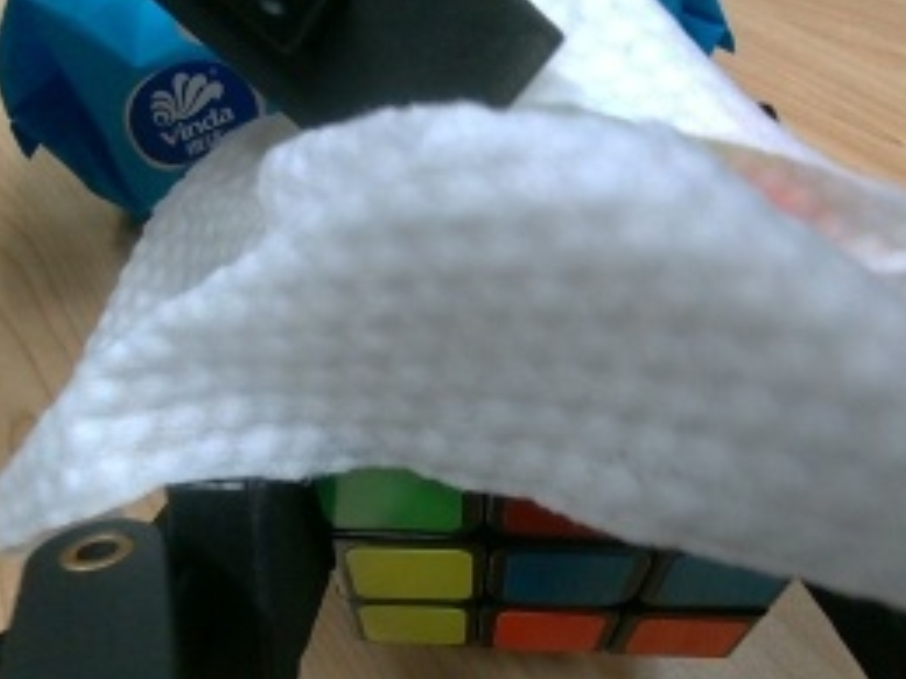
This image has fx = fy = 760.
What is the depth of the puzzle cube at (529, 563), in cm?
9.0
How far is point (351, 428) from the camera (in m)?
0.072
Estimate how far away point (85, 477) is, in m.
0.075
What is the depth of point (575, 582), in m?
0.092
